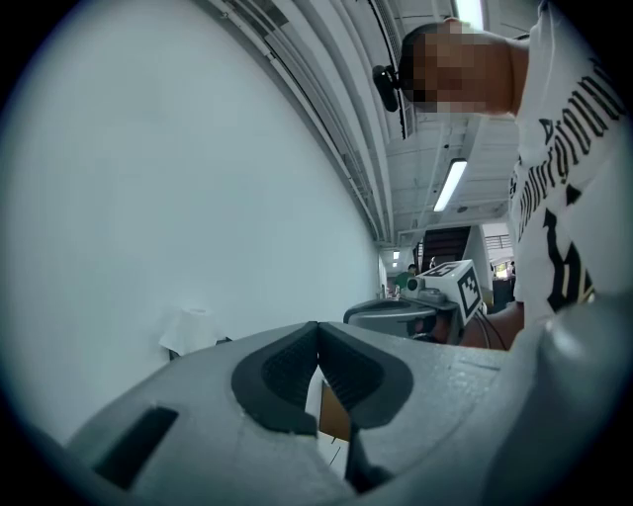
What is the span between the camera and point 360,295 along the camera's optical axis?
2039mm

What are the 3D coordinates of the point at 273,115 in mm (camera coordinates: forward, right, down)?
(635, -244, -754)

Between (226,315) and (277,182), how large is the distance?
60.6 centimetres

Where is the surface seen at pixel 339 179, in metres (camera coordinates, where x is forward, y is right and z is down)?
(1.580, 0.250, -0.815)

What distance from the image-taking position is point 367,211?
2.27m

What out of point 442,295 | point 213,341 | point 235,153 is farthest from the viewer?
point 235,153

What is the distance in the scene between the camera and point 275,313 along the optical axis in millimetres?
602

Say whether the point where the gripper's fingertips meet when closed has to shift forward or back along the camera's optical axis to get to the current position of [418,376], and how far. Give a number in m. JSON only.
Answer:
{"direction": "back", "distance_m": 0.065}

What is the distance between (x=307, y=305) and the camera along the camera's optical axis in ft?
2.70

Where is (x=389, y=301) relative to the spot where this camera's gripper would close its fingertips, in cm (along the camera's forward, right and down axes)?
(9.7, 10.0, 2.3)

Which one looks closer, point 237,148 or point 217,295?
point 217,295

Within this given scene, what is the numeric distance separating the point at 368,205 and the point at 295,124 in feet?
5.78

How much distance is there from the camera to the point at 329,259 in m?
1.17

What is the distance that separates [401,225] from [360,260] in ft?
6.98

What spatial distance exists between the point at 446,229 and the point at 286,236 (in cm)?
414.3

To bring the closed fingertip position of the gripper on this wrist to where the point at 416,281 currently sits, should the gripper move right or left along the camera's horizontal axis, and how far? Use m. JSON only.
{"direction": "right", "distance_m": 0.141}

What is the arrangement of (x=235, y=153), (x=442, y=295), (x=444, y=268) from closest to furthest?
(x=442, y=295), (x=444, y=268), (x=235, y=153)

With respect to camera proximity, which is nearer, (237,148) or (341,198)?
(237,148)

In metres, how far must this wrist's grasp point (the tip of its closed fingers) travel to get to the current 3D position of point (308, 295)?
0.76

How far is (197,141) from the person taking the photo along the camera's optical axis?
0.33 metres

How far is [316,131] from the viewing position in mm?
1103

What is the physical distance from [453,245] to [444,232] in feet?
1.32

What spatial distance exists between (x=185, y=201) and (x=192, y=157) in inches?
5.58

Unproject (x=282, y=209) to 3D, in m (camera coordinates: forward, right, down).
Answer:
(0.697, -0.170, -0.205)

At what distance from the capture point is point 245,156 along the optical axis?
0.50 metres

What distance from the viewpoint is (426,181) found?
1927mm

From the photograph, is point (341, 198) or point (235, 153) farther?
point (341, 198)
